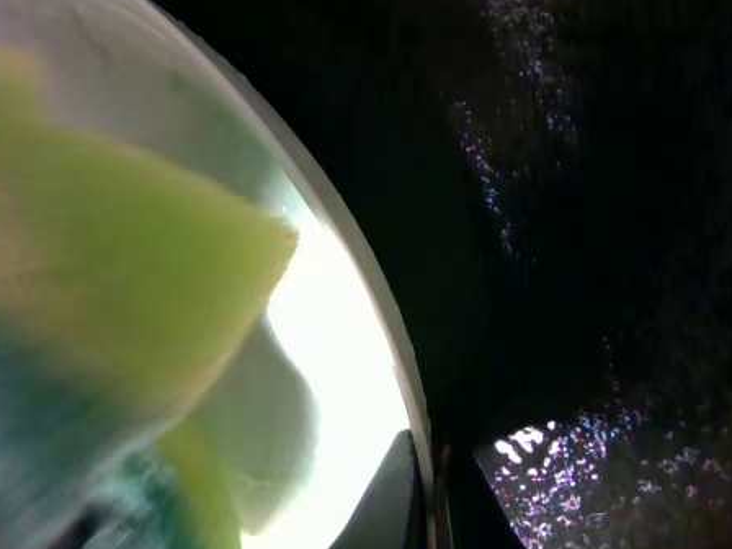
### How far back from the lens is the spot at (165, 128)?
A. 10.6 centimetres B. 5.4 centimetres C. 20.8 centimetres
A. 10.6 centimetres

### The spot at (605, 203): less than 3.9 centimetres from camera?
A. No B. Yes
A. No

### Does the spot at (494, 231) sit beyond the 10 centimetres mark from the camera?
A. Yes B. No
B. No

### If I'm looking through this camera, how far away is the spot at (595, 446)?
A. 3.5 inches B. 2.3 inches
A. 3.5 inches

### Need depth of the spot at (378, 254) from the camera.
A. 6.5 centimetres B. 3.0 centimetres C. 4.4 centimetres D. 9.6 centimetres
D. 9.6 centimetres

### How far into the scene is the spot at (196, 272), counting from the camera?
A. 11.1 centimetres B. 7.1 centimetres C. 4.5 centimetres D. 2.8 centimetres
A. 11.1 centimetres

